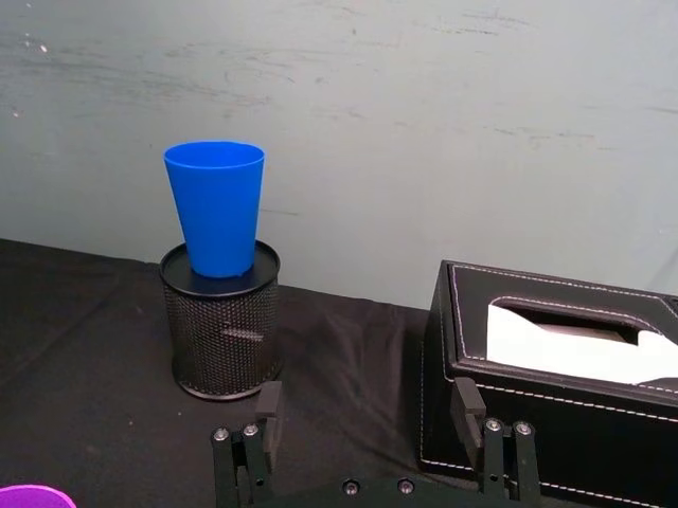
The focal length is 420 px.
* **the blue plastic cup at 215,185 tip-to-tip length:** 96 mm
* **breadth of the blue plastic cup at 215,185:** 50 mm
